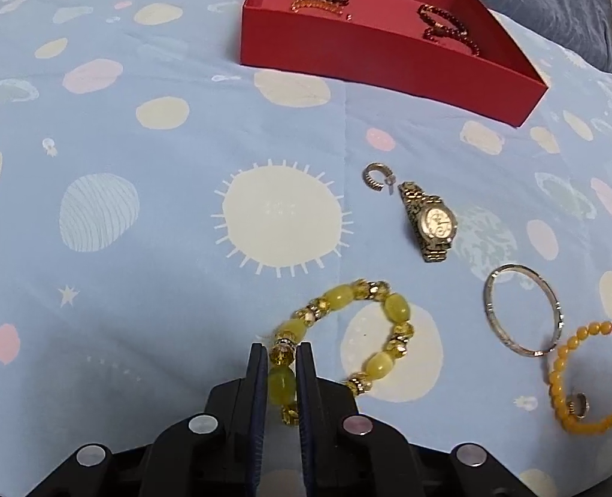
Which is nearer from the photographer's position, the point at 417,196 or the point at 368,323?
the point at 368,323

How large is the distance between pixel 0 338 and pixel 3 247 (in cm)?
5.1

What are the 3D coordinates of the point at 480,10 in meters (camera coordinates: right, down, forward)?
(0.202, -0.269, 0.319)

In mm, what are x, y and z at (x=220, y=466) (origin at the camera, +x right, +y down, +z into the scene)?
(-17, 44, 63)

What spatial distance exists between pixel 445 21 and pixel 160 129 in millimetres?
368

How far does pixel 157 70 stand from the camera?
0.228m

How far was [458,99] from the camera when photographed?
0.841ft

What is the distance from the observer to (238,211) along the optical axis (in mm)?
181

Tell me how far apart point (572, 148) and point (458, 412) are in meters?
0.294

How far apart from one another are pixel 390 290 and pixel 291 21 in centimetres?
17.9

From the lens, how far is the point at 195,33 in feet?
0.852

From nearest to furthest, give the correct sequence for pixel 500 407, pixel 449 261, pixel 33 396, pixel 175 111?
pixel 33 396 → pixel 500 407 → pixel 449 261 → pixel 175 111

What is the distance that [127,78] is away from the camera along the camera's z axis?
221 millimetres

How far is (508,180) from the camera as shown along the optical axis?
233mm

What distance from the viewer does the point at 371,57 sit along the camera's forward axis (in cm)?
23.1

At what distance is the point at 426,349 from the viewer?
0.163m

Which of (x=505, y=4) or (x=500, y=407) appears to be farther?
(x=505, y=4)

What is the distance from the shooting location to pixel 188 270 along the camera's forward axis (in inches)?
6.34

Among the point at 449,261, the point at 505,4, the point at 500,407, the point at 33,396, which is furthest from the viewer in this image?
the point at 505,4

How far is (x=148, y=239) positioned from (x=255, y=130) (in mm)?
93

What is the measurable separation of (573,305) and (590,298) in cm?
2.5

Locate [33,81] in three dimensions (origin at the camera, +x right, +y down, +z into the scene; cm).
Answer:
(-21.2, -13.5, 21.0)

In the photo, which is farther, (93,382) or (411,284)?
(411,284)
